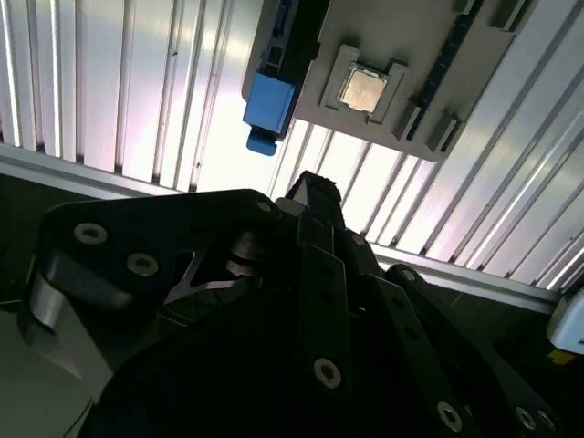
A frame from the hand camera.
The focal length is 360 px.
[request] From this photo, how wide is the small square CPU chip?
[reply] around 34 millimeters
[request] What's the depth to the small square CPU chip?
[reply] around 316 millimeters
